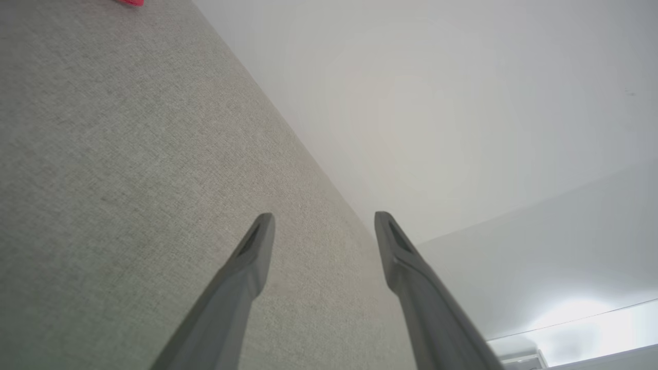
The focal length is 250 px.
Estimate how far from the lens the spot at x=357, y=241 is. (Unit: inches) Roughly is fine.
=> 15in from the camera.
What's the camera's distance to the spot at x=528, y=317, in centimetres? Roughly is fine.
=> 102cm.
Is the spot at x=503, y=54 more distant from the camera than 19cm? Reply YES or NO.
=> YES
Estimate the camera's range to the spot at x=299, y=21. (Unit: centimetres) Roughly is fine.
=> Roughly 46cm.
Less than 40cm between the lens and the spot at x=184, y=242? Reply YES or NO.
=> YES
